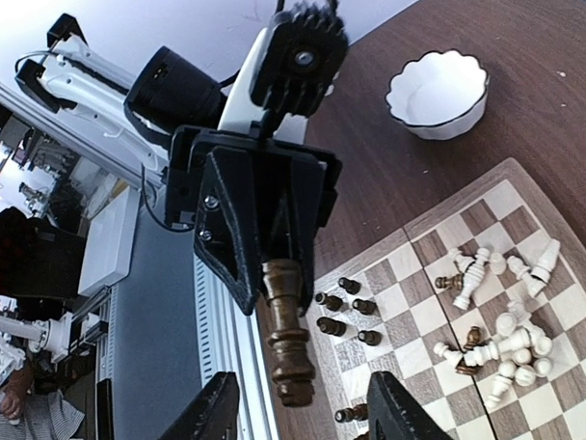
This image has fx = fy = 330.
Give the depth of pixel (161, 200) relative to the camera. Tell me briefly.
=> Somewhere near 79.0 cm.
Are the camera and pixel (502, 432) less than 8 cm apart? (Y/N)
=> N
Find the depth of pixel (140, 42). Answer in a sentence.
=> The depth is 55.1 cm.
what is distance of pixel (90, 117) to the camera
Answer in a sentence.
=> Pixel (90, 117) sits about 36.1 cm away.
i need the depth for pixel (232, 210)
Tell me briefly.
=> Close to 14.0 cm.
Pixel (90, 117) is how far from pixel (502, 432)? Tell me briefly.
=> About 56.3 cm apart.
